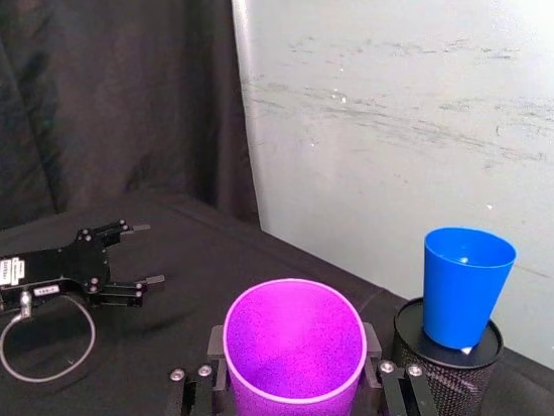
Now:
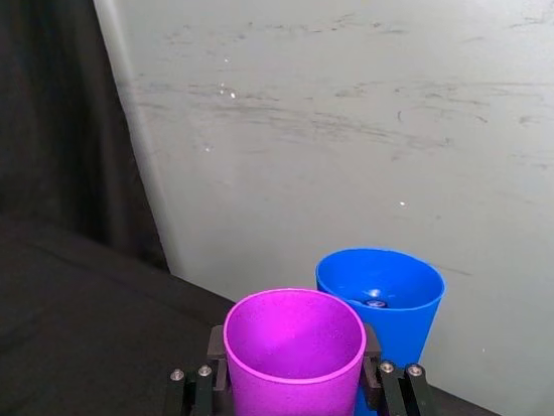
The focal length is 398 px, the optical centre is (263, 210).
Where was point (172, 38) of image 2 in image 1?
[295, 47]
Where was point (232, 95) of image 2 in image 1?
[343, 99]
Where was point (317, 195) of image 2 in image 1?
[410, 193]
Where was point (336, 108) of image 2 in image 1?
[439, 118]
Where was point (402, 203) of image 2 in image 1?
[489, 206]
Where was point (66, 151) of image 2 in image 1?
[196, 135]
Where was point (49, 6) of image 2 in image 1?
[200, 16]
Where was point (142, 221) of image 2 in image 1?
[246, 200]
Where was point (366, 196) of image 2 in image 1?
[456, 198]
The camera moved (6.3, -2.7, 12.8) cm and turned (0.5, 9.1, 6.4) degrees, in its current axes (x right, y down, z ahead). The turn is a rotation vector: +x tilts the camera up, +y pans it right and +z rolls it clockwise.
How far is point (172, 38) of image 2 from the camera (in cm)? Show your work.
Same point in image 1: (295, 47)
Lens distortion: small
Without the rotation = (295, 47) rotated by (-0.5, -9.1, -6.4) degrees = (214, 51)
Parallax in x = 214 - 172 = 42 px
Pixels from centre = 214 - 263 = -49 px
Depth = (focal length * move right - pixels from centre * move ahead) / parallax = (398 * 6.3 - (-49) * 12.8) / 42 = (2507.4 - (-627.2)) / 42 = 3134.6 / 42 = 74.6 cm
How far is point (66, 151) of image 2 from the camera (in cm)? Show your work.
Same point in image 1: (196, 135)
Lens distortion: small
Without the rotation = (196, 135) rotated by (-0.5, -9.1, -6.4) degrees = (121, 147)
Parallax in x = 121 - 66 = 55 px
Pixels from centre = 121 - 263 = -142 px
Depth = (focal length * move right - pixels from centre * move ahead) / parallax = (398 * 6.3 - (-142) * 12.8) / 55 = (2507.4 - (-1817.6)) / 55 = 4325 / 55 = 78.6 cm
